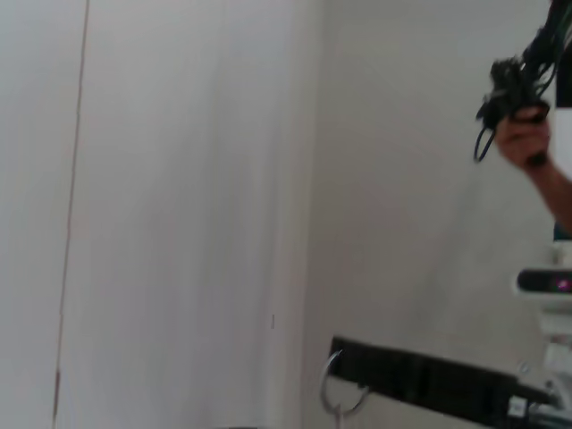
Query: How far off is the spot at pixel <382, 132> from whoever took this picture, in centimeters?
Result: About 149 cm
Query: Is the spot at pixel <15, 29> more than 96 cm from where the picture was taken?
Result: No
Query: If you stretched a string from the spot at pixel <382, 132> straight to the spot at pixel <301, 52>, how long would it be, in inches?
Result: About 13 in
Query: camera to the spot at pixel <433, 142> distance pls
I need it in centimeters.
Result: About 146 cm
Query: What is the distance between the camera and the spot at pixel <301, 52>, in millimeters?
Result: About 1302 mm
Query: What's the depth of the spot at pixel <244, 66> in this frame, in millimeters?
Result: About 925 mm
